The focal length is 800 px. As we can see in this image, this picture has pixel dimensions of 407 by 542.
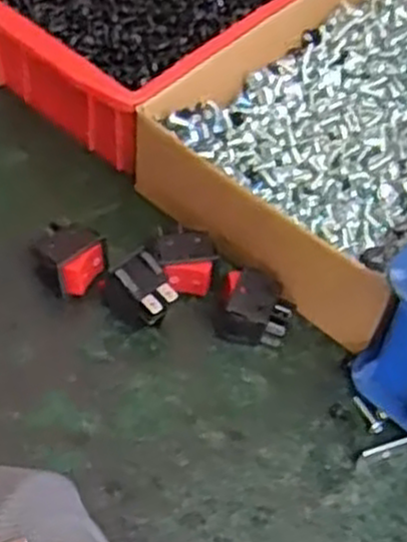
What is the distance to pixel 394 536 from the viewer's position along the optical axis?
1.123 ft

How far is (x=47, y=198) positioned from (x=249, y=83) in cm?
12.7

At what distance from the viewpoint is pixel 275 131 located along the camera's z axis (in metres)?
0.457

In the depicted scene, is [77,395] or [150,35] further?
[150,35]

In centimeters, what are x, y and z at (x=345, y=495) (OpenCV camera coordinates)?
(6.3, 10.0, 35.2)

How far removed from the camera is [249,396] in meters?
0.381

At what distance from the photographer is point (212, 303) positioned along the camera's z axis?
1.364 feet

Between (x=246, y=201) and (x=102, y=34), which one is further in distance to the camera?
(x=102, y=34)

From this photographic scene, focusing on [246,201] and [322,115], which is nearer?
[246,201]

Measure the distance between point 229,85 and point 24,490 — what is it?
30.4cm

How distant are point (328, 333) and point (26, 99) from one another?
0.232 m

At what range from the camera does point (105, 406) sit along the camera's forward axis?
1.214ft

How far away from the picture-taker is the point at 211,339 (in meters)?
0.400

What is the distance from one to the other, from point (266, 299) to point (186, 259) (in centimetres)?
4.4

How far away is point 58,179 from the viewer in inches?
18.19

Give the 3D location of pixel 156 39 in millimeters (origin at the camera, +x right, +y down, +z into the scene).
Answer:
(-26, -124, 459)

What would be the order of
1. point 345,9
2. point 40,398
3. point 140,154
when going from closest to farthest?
1. point 40,398
2. point 140,154
3. point 345,9

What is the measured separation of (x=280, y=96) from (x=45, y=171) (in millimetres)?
137

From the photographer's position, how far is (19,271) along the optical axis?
1.356 feet

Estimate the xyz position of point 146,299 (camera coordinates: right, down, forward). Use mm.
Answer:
(-27, 14, 381)

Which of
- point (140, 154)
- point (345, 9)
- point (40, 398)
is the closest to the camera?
point (40, 398)

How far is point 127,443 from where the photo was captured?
36.0 centimetres

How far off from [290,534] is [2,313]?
0.582 ft
